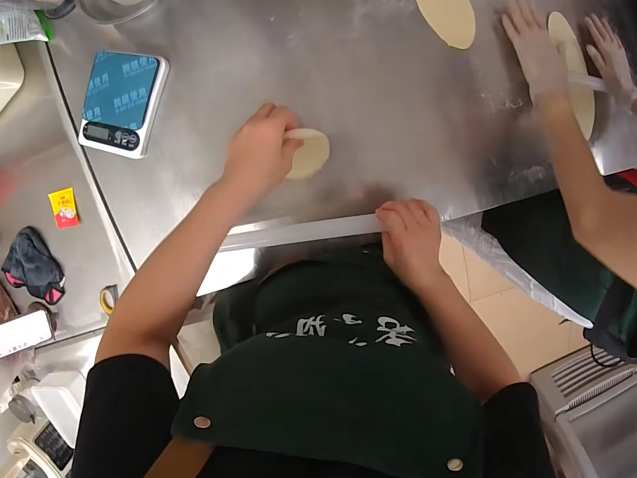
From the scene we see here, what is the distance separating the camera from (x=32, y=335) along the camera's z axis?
0.559 meters

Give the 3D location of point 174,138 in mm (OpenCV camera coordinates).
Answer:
(-220, -165, 516)

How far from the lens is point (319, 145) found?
1.527 feet

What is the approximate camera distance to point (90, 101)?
0.467 metres

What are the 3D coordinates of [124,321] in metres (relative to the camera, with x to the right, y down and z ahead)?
(-0.194, 0.081, 0.313)

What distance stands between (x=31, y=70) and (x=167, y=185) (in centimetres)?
38.9

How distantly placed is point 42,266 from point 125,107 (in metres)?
0.382

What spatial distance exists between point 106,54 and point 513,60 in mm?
665

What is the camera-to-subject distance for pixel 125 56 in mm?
449

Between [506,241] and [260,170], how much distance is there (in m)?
0.553

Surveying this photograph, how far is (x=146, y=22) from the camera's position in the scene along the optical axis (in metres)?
0.485

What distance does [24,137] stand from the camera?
50.8 cm

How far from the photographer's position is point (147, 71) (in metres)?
0.456

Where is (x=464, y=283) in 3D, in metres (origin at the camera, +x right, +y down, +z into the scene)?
(0.611, 0.165, 1.380)

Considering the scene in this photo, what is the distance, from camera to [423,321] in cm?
39.7

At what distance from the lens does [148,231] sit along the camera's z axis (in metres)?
0.560
